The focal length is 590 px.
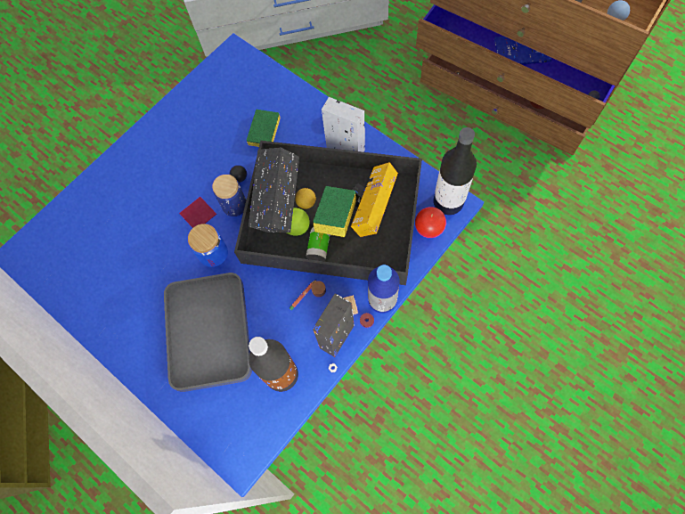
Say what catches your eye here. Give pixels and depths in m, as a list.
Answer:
- ball [239,173]: 1.468 m
- box [343,126]: 1.391 m
- cylinder [318,289]: 1.369 m
- tile [198,213]: 1.476 m

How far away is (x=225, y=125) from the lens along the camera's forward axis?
5.148 ft

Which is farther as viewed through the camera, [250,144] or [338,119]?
[250,144]

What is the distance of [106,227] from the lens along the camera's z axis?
1.476 meters

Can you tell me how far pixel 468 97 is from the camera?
2.512 metres

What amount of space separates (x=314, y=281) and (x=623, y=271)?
4.709 ft

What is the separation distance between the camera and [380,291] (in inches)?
48.60

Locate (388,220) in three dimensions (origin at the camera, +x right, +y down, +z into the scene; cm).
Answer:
(11.3, -8.9, 144.5)

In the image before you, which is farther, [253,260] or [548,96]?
[548,96]

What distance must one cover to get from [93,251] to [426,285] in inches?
49.34

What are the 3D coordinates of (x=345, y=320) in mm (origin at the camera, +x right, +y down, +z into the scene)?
(5, 130, 1213)

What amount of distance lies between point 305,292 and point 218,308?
0.676 feet

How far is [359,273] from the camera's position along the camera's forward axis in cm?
136.0

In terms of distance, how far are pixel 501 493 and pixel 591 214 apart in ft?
3.710

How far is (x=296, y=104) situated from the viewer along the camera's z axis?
158.2 centimetres

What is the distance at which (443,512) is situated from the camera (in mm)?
1987

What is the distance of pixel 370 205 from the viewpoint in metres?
1.336

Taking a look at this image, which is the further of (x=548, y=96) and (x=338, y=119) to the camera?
(x=548, y=96)
